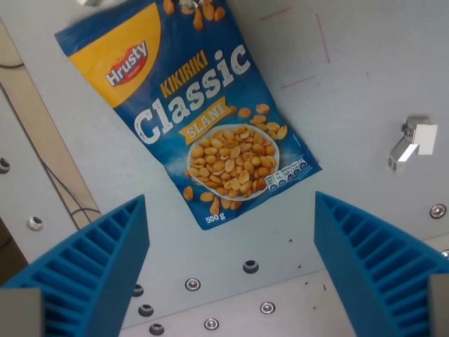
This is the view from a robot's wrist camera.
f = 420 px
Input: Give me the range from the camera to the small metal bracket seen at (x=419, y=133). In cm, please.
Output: approximately 41.1 cm
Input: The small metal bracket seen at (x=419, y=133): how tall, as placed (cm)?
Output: approximately 2.0 cm
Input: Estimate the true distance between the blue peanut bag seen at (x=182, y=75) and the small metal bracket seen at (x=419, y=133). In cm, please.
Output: approximately 23.2 cm
